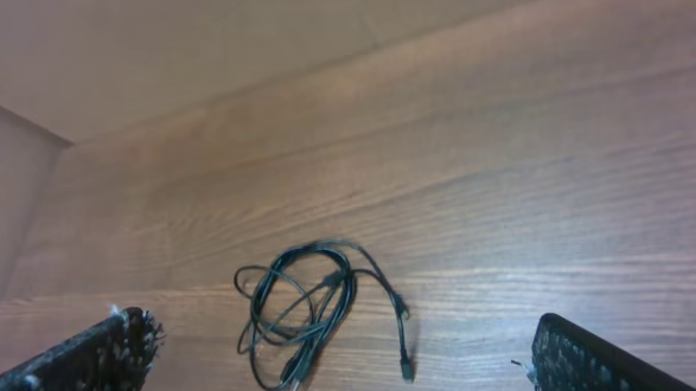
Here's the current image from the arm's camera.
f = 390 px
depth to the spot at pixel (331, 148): 58.4 centimetres
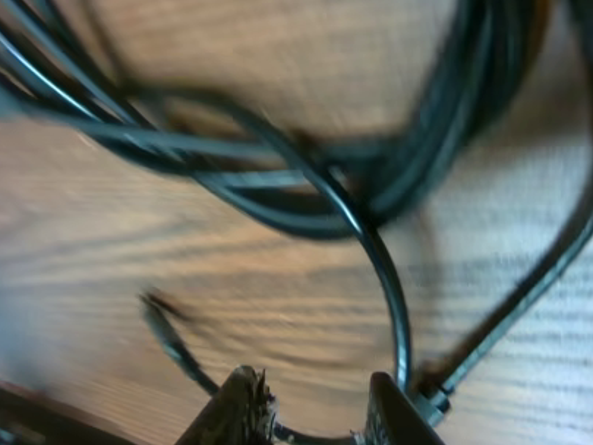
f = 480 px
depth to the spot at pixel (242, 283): 17.6 centimetres
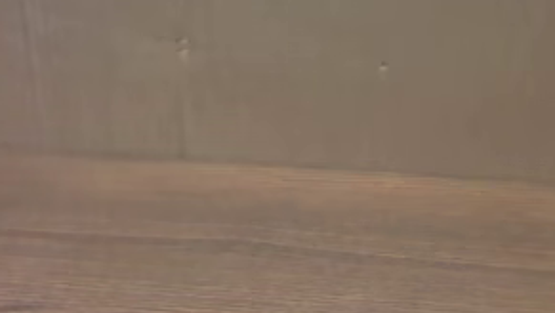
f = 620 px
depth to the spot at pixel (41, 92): 64.9 centimetres
